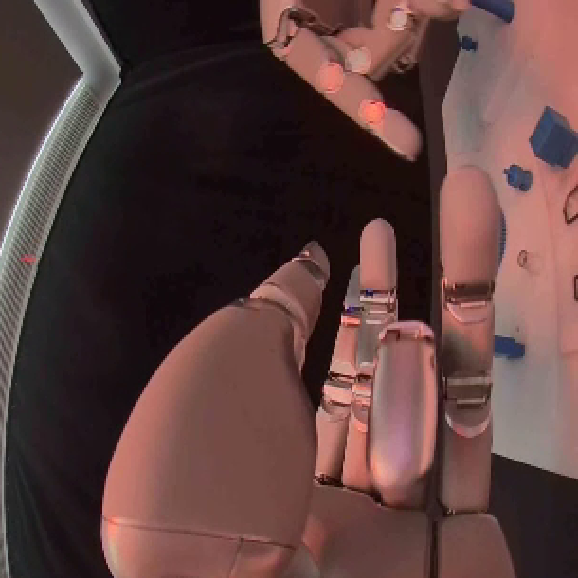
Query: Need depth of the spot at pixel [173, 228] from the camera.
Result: Looks like 0.729 m.
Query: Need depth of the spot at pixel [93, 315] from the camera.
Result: Looks like 0.715 m.
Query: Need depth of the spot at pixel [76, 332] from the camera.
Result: Looks like 0.714 m.
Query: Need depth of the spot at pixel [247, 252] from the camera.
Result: Looks like 0.679 m.
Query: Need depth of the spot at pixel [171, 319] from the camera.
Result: Looks like 0.670 m.
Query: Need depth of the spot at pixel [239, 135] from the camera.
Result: Looks like 0.774 m.
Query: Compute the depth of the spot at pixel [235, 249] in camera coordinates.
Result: About 0.686 m from the camera.
